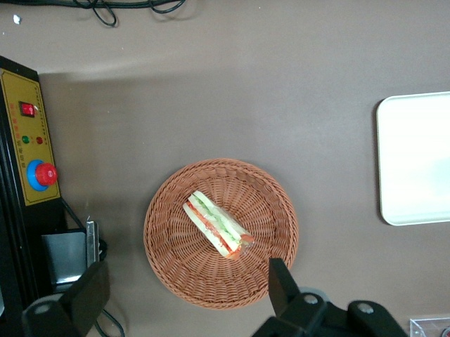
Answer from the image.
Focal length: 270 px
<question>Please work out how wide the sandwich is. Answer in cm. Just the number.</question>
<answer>5.6</answer>
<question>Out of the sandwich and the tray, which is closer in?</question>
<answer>sandwich</answer>
